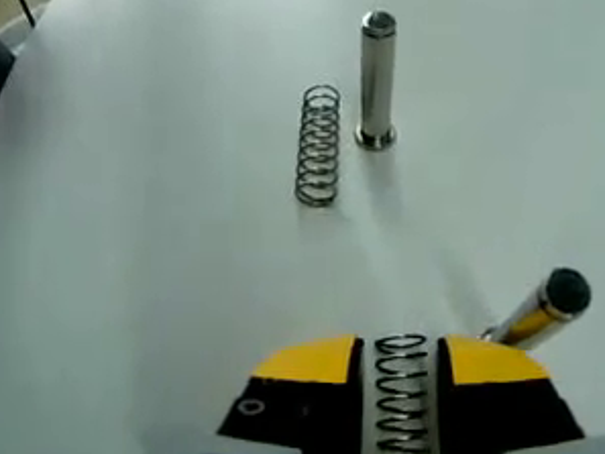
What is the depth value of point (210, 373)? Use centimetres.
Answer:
13.5 centimetres.
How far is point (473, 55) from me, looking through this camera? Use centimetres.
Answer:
19.3 centimetres.
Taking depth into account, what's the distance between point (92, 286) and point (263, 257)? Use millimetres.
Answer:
71 millimetres.
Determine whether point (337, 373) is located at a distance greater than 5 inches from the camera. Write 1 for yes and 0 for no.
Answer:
0
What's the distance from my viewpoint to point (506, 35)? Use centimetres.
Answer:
19.8 centimetres.
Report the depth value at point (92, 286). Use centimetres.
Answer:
15.5 centimetres.
